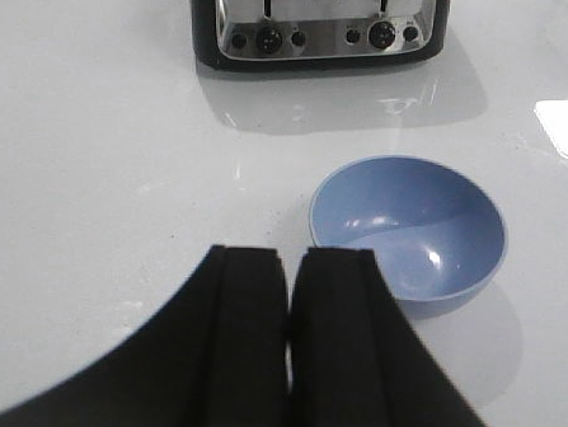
How far does the spot at pixel <144, 106> sit from the spot at pixel <169, 212> (m)?
Answer:
Somewhere around 0.152 m.
Give me the range from the camera to the spot at pixel <107, 310>. (Unit: m)
Answer:
Maybe 0.449 m.
What's the camera depth reading for the spot at pixel <162, 193> (m)?
Answer:
Looks like 0.528 m.
Depth comparison between the spot at pixel <97, 128> and the spot at pixel <497, 221>: which is farther?
Answer:
The spot at pixel <97, 128>, I'd say.
